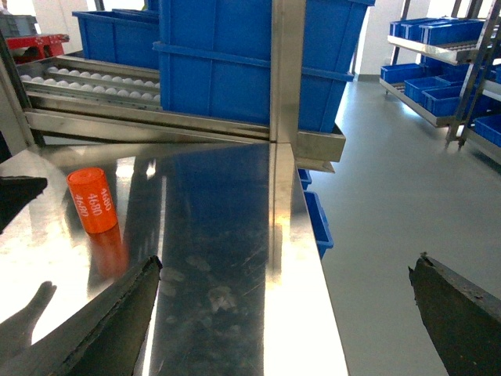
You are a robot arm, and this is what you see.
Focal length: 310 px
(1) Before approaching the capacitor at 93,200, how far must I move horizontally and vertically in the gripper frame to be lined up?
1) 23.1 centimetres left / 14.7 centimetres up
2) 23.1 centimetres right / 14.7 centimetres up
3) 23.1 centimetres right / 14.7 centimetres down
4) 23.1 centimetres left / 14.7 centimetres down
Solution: 4)
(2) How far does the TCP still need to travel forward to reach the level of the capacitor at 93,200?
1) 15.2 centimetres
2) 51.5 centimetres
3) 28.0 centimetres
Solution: 3)
